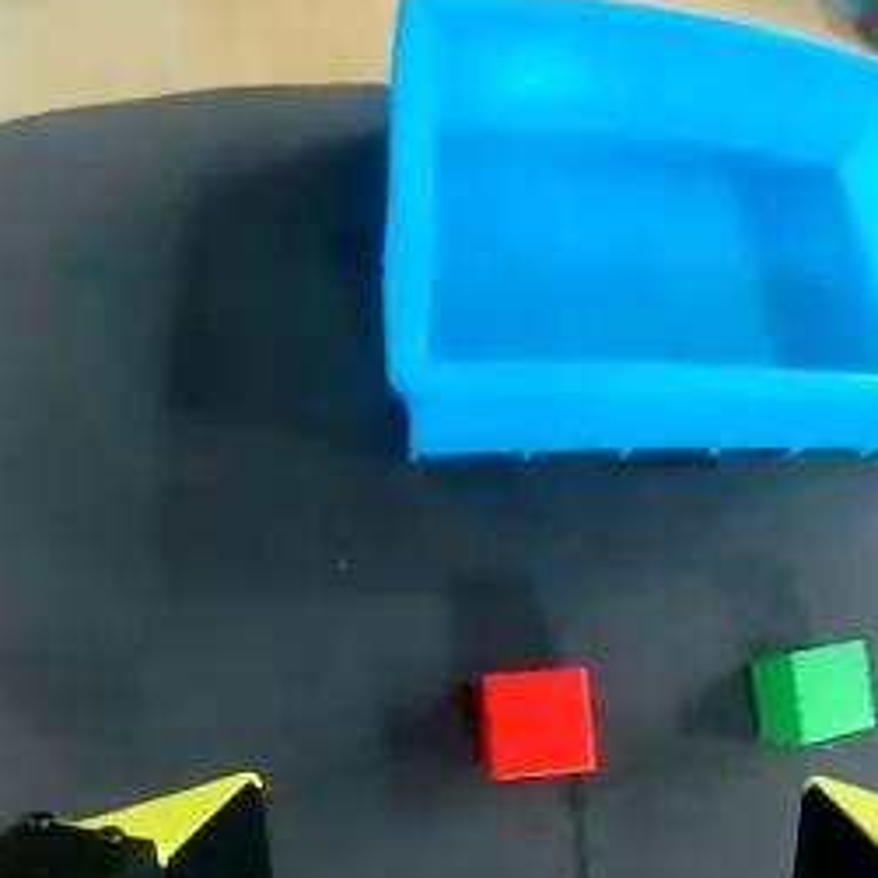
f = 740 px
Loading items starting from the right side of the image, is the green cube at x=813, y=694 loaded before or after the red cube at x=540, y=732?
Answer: before
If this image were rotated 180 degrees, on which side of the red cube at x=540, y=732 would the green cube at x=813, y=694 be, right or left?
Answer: left
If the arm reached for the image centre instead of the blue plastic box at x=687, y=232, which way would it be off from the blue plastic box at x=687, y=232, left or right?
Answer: left
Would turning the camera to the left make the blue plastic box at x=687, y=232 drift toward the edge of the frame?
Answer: yes
